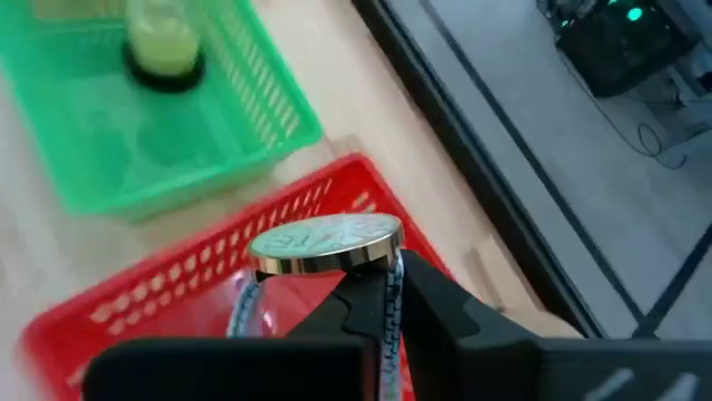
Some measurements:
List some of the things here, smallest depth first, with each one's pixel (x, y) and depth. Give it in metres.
clear jar: [306, 260]; 0.078 m
red plastic basket: [186, 289]; 0.173 m
green plastic basket: [107, 142]; 0.198 m
black electronic device: [617, 45]; 2.064 m

